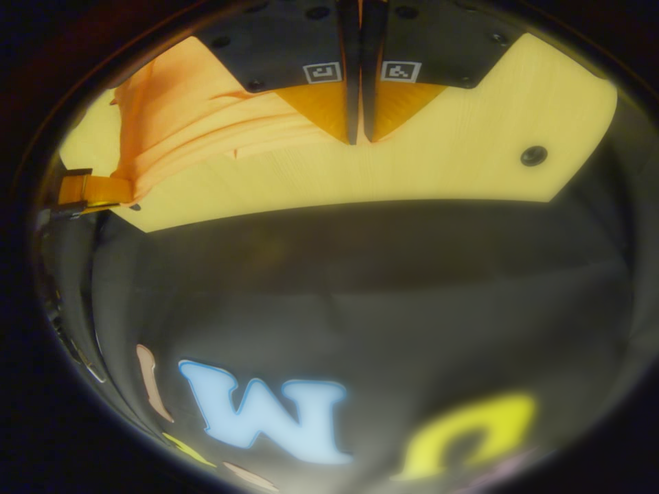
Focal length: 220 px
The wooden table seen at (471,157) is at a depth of 26.2 centimetres.
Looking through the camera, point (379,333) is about 34.8 centimetres away.
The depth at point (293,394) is 30.5 centimetres.
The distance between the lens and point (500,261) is 33.6 centimetres.
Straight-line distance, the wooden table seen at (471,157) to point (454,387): 45.3 centimetres.
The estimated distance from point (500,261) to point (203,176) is 60.2 centimetres.
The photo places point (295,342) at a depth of 36.7 centimetres.
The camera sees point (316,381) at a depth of 31.9 centimetres.
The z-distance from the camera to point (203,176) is 34.4 centimetres.
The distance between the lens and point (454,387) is 26.6 centimetres.
